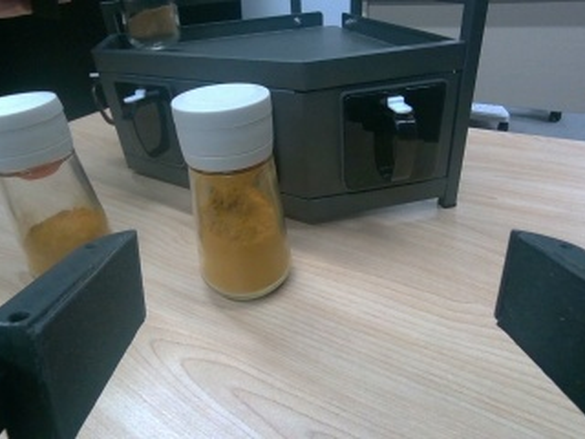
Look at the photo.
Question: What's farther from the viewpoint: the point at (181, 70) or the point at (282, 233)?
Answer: The more distant is the point at (181, 70).

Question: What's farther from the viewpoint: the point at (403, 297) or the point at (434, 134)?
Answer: The more distant is the point at (434, 134).

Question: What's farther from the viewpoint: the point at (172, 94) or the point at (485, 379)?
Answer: The more distant is the point at (172, 94).

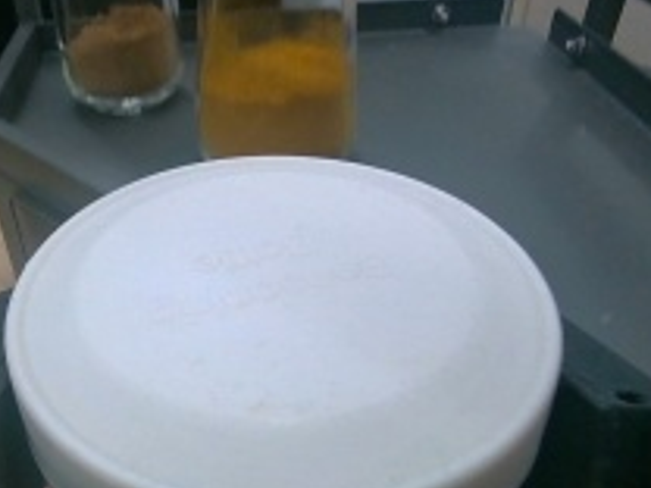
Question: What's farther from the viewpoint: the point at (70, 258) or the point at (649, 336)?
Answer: The more distant is the point at (649, 336).

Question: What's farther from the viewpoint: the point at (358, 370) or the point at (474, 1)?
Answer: The more distant is the point at (474, 1).

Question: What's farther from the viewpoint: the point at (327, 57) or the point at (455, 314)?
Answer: The more distant is the point at (327, 57).

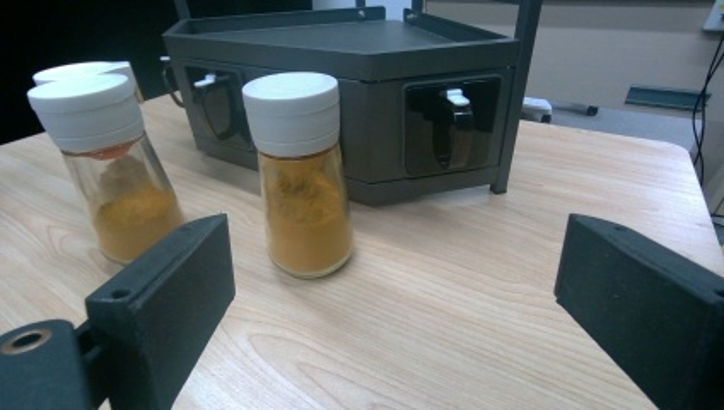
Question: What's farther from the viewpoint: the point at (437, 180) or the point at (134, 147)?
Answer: The more distant is the point at (437, 180).

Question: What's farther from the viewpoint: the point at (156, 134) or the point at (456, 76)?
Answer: The more distant is the point at (156, 134).

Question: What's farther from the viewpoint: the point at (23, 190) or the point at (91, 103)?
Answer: The more distant is the point at (23, 190).

